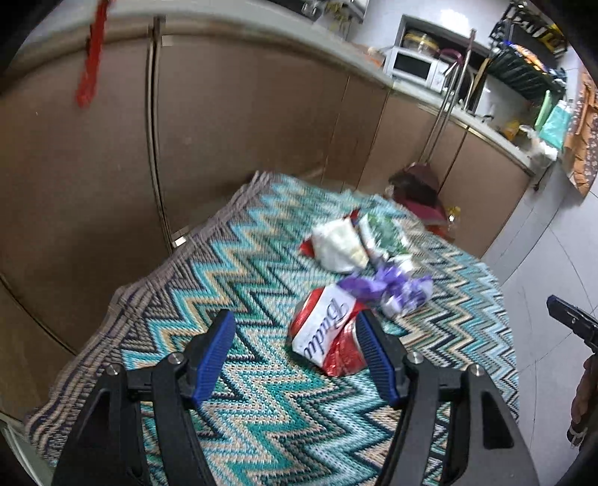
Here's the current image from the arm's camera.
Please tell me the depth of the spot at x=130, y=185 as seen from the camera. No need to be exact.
About 9 inches from the camera.

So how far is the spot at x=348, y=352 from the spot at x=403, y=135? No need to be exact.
I get 47 inches.

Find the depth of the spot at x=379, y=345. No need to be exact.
That's 3 inches.

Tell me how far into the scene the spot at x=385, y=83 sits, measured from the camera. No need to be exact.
Approximately 31 inches.

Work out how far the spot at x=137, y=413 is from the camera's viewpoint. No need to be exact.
The spot at x=137, y=413 sits about 2 inches away.

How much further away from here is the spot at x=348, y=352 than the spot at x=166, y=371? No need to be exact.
My estimate is 5 inches.

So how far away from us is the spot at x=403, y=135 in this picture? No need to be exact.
That's 40 inches.

